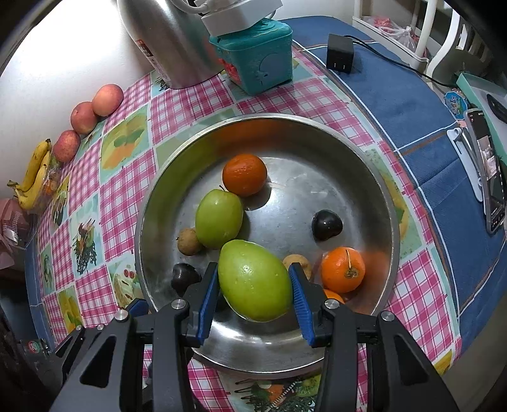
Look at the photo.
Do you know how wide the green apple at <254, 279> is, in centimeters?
3.8 centimeters
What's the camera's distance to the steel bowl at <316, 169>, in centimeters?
17.6 centimeters
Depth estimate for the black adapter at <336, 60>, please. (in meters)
0.185 meters
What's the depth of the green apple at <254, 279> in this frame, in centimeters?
9.6 centimeters
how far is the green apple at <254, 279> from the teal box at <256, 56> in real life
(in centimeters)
21.1 centimeters
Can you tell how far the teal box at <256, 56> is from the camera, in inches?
6.1 inches
